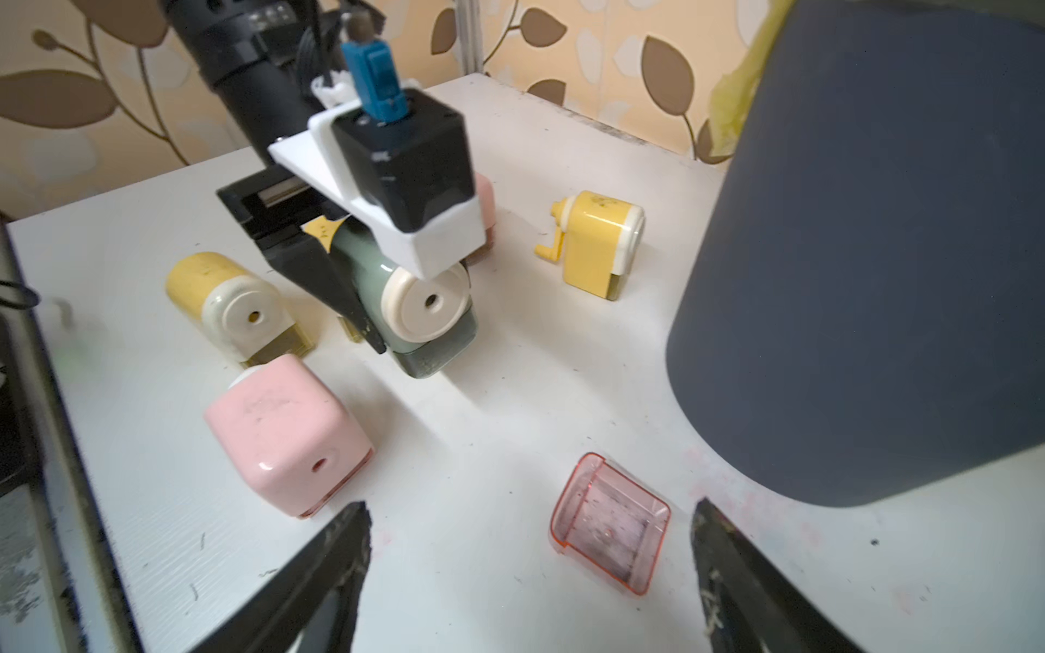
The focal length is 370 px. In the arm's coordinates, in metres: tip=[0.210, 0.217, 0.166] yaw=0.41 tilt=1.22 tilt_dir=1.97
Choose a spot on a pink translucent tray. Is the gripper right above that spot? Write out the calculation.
Pink translucent tray: pixel (612, 522)
Going straight down, the gripper lands at: (524, 618)
Gap right in the picture ≈ 0.058 m
Gap up in the picture ≈ 0.048 m
Picture right, in the arm's axes = (cos(yaw), sin(yaw)) = (cos(0.41), sin(0.41)) = (0.917, 0.399)
Picture up, in the arm's axes = (-sin(yaw), cos(yaw)) = (-0.399, 0.917)
Move = gap right · picture right + gap up · picture up = 0.058 · (0.917, 0.399) + 0.048 · (-0.399, 0.917) = (0.034, 0.067) m
Goal = tip + move = (0.210, 0.217) + (0.034, 0.067) = (0.244, 0.284) m
Distance to move = √(0.034² + 0.067²) = 0.075 m
Lined up (within 0.02 m)? 0.075 ≥ 0.02, so no
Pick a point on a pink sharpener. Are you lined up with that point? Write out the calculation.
Pink sharpener: pixel (282, 435)
Going straight down, the gripper lands at: (524, 618)
Gap right in the picture ≈ -0.131 m
Gap up in the picture ≈ 0.062 m
Picture right, in the arm's axes = (cos(yaw), sin(yaw)) = (cos(0.41), sin(0.41)) = (0.917, 0.399)
Picture up, in the arm's axes = (-sin(yaw), cos(yaw)) = (-0.399, 0.917)
Move = gap right · picture right + gap up · picture up = -0.131 · (0.917, 0.399) + 0.062 · (-0.399, 0.917) = (-0.145, 0.005) m
Goal = tip + move = (0.210, 0.217) + (-0.145, 0.005) = (0.065, 0.222) m
Distance to move = √((-0.145)² + 0.005²) = 0.145 m
Lined up (within 0.02 m)? 0.145 ≥ 0.02, so no
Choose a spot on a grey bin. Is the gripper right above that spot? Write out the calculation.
Grey bin: pixel (848, 253)
Going straight down, the gripper lands at: (524, 618)
Gap right in the picture ≈ 0.124 m
Gap up in the picture ≈ 0.089 m
Picture right, in the arm's axes = (cos(yaw), sin(yaw)) = (cos(0.41), sin(0.41)) = (0.917, 0.399)
Picture up, in the arm's axes = (-sin(yaw), cos(yaw)) = (-0.399, 0.917)
Move = gap right · picture right + gap up · picture up = 0.124 · (0.917, 0.399) + 0.089 · (-0.399, 0.917) = (0.078, 0.131) m
Goal = tip + move = (0.210, 0.217) + (0.078, 0.131) = (0.288, 0.348) m
Distance to move = √(0.078² + 0.131²) = 0.152 m
Lined up (within 0.02 m)? 0.152 ≥ 0.02, so no
